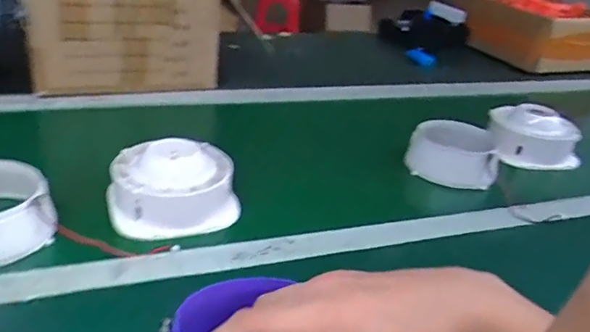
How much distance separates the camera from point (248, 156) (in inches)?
40.31

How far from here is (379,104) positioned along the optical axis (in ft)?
3.298

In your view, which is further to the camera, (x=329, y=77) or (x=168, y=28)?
(x=329, y=77)

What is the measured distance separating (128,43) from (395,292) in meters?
0.686

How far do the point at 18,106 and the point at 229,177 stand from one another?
42.0cm

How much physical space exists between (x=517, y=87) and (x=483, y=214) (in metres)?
0.565

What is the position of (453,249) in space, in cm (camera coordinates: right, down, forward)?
(18.0, 9.5, 59.9)

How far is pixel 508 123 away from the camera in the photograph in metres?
0.824

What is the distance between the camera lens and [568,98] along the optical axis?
1.144 metres

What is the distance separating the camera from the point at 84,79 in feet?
2.734

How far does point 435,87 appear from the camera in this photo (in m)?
1.050

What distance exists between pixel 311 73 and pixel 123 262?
1.041m

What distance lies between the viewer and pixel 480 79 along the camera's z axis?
1090mm

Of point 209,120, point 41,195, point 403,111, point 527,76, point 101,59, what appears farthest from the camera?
point 527,76

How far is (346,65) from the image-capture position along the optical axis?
141.6 centimetres

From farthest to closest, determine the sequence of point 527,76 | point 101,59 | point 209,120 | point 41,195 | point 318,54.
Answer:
point 318,54, point 527,76, point 209,120, point 101,59, point 41,195

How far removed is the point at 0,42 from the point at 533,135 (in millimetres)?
816

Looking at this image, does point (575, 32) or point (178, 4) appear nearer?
point (178, 4)

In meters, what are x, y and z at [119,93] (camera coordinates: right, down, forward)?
(-0.284, -0.118, 0.856)

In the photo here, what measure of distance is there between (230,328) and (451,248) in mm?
389

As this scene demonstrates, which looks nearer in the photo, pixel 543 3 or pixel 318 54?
pixel 543 3

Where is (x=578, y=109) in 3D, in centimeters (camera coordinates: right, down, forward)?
(63.5, -12.7, 118.3)

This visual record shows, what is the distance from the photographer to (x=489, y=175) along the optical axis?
70.5 centimetres
